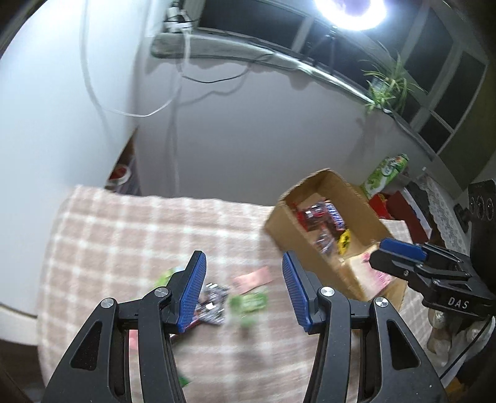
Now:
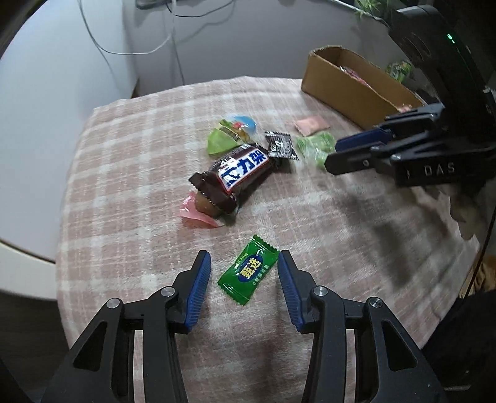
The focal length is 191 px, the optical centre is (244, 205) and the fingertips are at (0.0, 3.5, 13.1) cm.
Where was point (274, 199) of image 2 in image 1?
[196, 345]
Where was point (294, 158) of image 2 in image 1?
[220, 320]
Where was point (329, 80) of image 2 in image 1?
[288, 235]
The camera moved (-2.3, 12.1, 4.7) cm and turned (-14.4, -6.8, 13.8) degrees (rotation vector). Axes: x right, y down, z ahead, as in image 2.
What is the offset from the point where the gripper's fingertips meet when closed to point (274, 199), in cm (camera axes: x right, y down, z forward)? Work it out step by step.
In image 1: (196, 345)
Lens distortion: too large to triangulate
Depth by eye ≈ 15.8 cm
Right of the camera = (x - centre x) * depth / focal length = (274 - 244) * 15.8 / 191 = 2.5 cm
Down from the camera = (y - centre y) * depth / focal length = (199 - 205) * 15.8 / 191 = -0.5 cm
From the fingertips = (right, down, depth) - fingertips = (2.5, -0.5, 15.8) - (0.0, 3.5, 13.1) = (2.5, -4.0, 2.7) cm
If I closed now, would that point be between the fingertips? no
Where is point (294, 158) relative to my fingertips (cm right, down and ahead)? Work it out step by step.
In image 1: (220, 320)
Lens distortion: too large to triangulate
Depth by eye ≈ 16.1 cm
Right of the camera ≈ 4.4 cm
Down from the camera ≈ -4.2 cm
From the fingertips = (right, down, depth) - fingertips = (4.4, -4.2, 16.1) - (0.0, 3.5, 13.1) = (4.4, -7.7, 3.0) cm
If I closed now, would that point be between the fingertips? no
